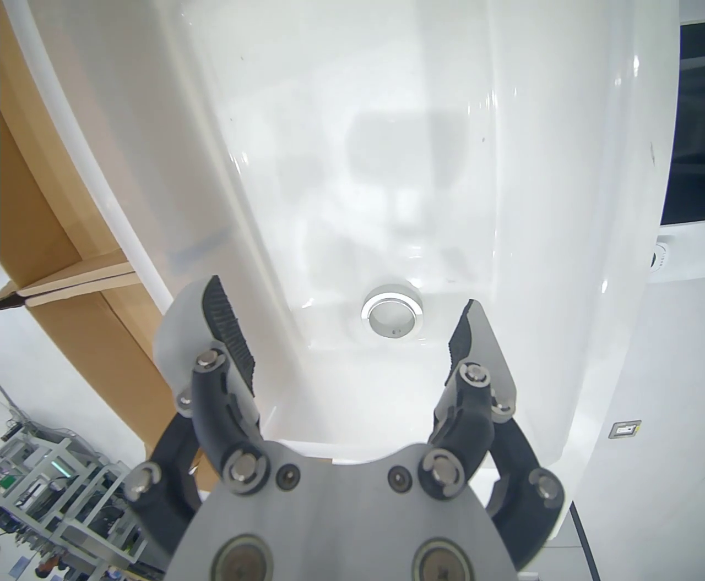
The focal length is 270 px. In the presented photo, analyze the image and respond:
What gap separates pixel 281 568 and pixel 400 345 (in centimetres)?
20.0

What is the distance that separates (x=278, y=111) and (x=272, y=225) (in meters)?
0.076

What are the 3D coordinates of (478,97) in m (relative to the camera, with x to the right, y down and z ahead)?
(0.076, -0.111, 0.142)

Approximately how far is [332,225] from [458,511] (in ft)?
0.572

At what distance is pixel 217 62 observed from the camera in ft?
0.512

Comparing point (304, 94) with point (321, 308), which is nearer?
point (304, 94)

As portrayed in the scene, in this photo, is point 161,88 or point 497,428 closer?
point 497,428

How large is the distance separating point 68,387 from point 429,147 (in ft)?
10.081

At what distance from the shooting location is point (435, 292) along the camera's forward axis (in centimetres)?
20.5

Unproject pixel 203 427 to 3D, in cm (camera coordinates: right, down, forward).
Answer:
(-3.7, 3.6, 6.9)

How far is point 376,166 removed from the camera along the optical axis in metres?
0.170

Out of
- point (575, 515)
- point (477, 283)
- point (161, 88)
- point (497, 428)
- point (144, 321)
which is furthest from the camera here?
point (575, 515)

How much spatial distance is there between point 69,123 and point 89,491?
4.244 meters

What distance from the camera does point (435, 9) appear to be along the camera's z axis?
0.414ft

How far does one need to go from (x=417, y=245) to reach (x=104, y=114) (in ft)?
0.614

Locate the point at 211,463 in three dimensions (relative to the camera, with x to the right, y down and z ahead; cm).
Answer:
(-3.3, 4.3, 6.4)

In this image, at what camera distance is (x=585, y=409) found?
0.227 metres

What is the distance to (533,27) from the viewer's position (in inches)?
4.70

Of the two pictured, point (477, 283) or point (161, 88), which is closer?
point (161, 88)

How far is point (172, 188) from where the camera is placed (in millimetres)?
142

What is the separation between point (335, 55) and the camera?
14.5 centimetres

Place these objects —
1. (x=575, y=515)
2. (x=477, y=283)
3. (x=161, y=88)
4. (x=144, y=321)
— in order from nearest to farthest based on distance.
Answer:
(x=161, y=88), (x=477, y=283), (x=144, y=321), (x=575, y=515)

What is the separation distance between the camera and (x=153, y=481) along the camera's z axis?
0.064m
